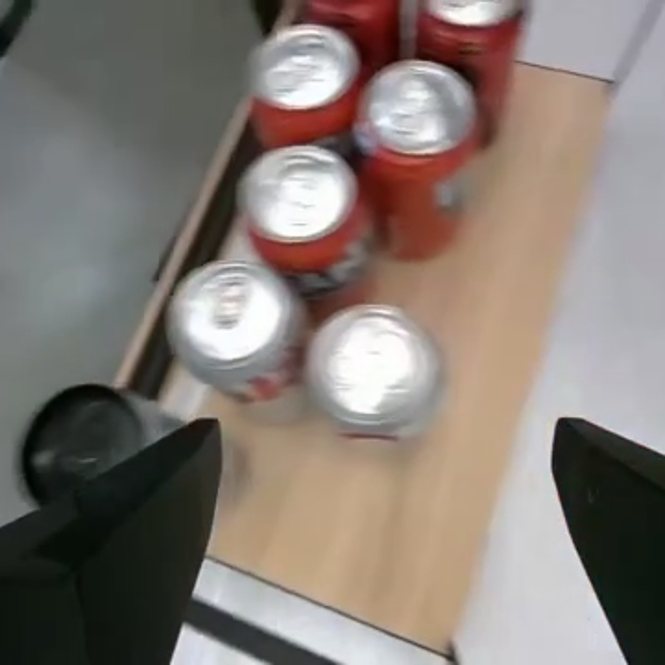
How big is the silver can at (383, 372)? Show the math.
Real size ≈ 6.0 cm
Opposite edges: (307, 372), (444, 372)
Size in pixels = 444 - 307 = 137 px
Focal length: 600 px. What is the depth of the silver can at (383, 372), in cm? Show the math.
Depth = focal length × real size / size in pixels = 600 × 6.0 / 137 = 26.3 cm
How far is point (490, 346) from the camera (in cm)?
38.1
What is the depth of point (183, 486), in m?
0.087
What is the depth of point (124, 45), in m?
1.597
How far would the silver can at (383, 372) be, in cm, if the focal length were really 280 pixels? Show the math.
Depth = focal length × real size / size in pixels = 280 × 6.0 / 137 = 12.3 cm
